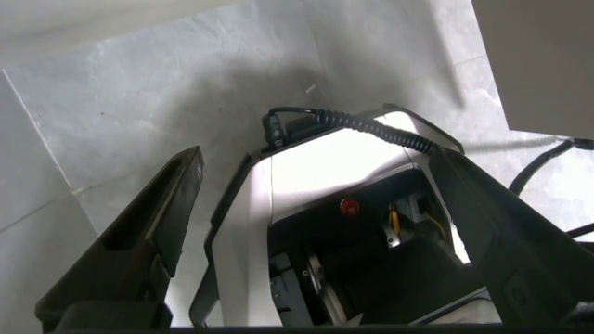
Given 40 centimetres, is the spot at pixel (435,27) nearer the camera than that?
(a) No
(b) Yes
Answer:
a
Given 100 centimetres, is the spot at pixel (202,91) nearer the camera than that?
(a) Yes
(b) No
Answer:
a
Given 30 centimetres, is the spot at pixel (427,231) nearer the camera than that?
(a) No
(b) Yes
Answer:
a
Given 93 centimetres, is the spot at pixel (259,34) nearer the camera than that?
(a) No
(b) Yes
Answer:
b
